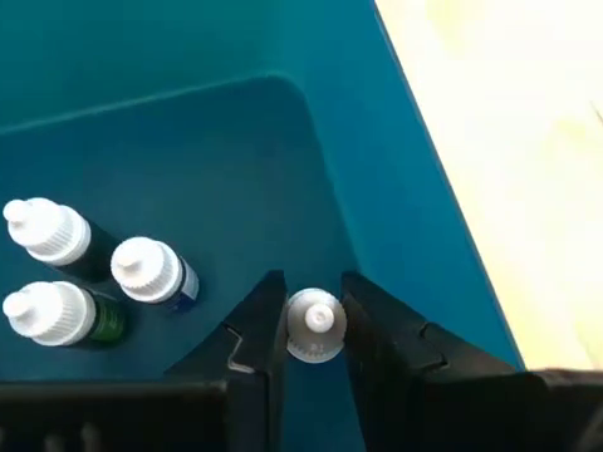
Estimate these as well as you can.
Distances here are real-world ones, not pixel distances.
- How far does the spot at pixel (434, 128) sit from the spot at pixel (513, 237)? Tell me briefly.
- Straight line: 5.4cm.
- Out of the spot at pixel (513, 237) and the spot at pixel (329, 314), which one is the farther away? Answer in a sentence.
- The spot at pixel (513, 237) is farther.
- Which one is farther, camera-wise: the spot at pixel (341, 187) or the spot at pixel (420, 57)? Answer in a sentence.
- The spot at pixel (420, 57) is deeper.
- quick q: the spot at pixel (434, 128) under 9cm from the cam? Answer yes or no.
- No
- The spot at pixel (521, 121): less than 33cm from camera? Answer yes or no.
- Yes
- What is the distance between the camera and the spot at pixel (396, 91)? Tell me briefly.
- Roughly 10.7cm.
